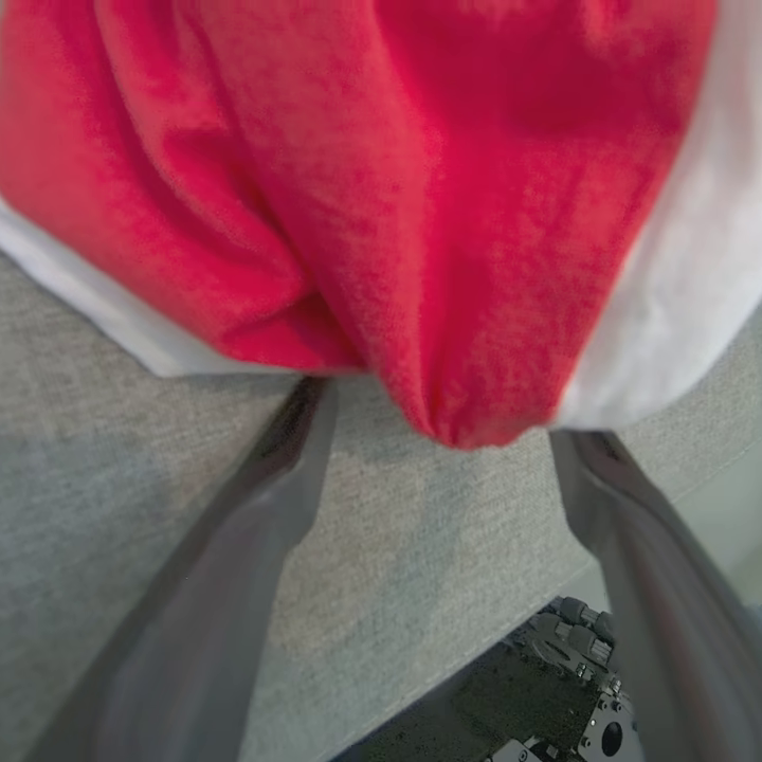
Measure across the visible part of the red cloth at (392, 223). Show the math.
Physical size ~ 7.1 cm
Edge pixels: (37, 223), (641, 223)
Size in the image = 641 - 37 = 604 px
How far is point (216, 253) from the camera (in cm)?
6.4
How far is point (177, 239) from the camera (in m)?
0.062
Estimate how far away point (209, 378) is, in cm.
8.7
